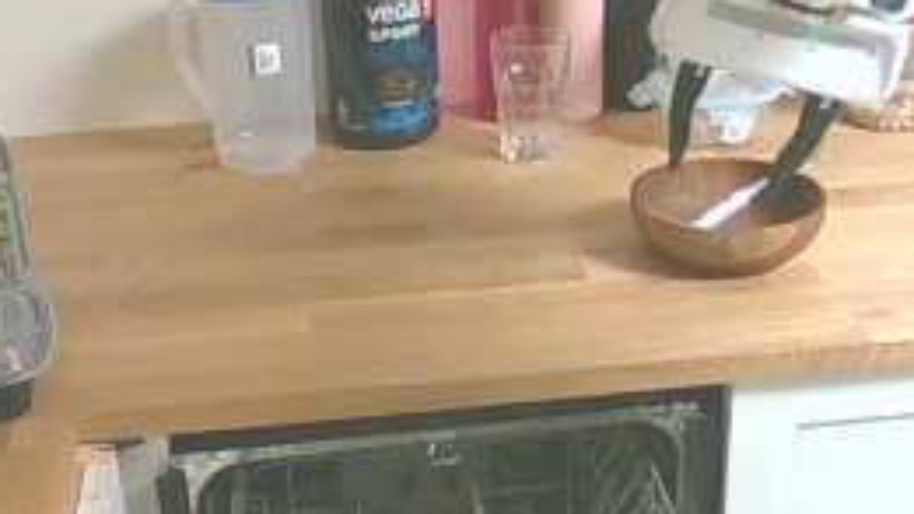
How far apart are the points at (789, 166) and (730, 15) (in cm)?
14.5
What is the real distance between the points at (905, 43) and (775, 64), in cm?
9.9
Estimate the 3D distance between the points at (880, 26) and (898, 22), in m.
0.01
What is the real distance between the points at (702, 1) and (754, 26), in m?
0.05
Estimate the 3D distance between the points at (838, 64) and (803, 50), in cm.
3.1
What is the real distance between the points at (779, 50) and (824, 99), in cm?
6.2
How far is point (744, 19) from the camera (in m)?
1.09
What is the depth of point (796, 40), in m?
1.09
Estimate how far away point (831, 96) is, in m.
1.12
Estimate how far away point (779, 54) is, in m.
1.10
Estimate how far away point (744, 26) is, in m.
1.09
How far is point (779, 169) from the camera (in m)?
1.15
